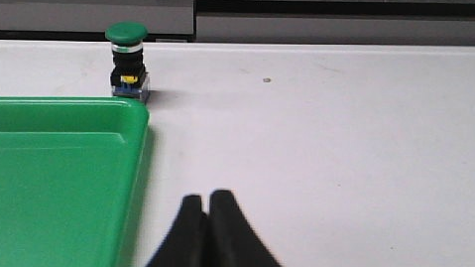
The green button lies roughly 34.2 centimetres from the fingertips.
